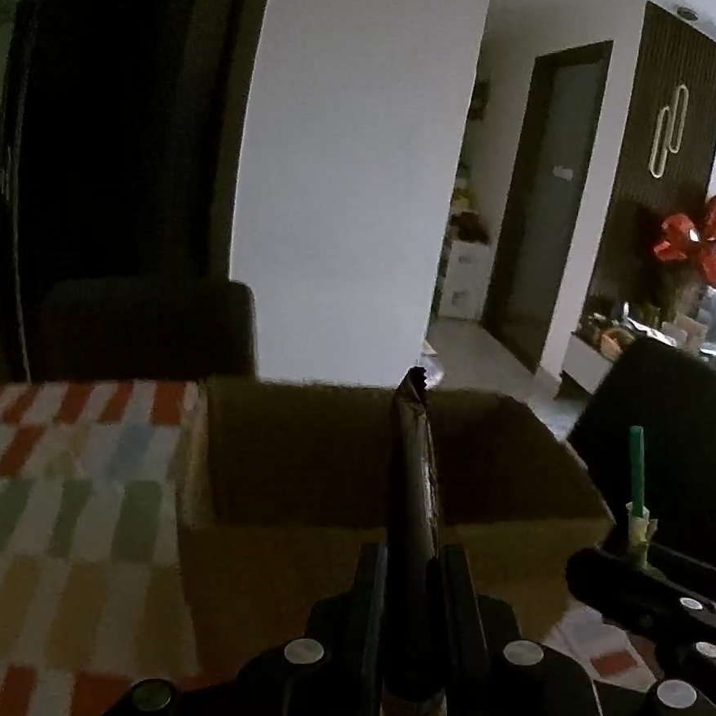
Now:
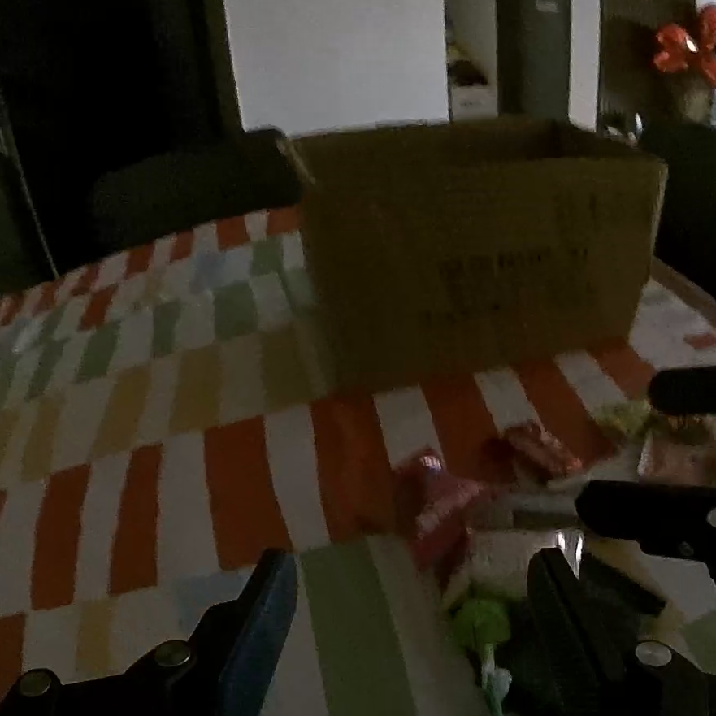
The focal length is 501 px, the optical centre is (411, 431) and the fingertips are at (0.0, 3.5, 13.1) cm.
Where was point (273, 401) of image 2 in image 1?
[143, 663]
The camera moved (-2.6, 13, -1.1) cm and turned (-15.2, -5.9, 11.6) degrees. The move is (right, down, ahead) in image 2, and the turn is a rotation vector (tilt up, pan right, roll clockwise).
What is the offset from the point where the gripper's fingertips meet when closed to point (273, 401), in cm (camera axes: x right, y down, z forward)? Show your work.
In image 1: (143, 663)
Lens distortion: too large to triangulate
Estimated depth ≈ 34.2 cm
Right of the camera ≈ -9.7 cm
Down from the camera ≈ -2.1 cm
From the fingertips = (right, down, depth) − fingertips = (-9.7, -2.1, 34.2) − (0.0, 3.5, 13.1) = (-9.7, -5.6, 21.1) cm
Between the fingers? no
